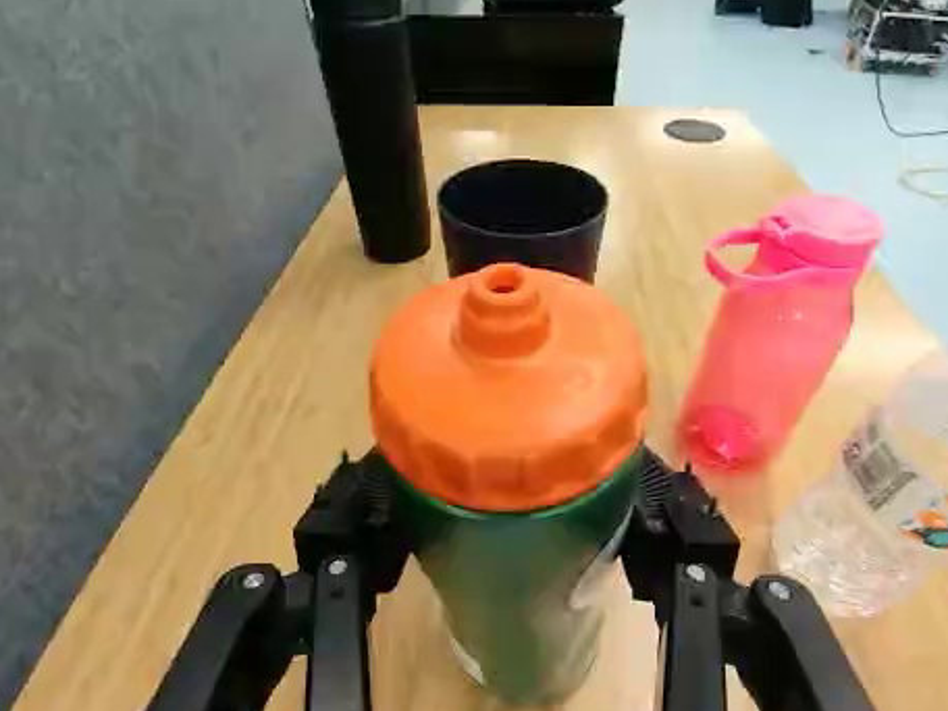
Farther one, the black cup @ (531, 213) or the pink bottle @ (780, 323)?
black cup

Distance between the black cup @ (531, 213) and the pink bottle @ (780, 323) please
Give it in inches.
5.9

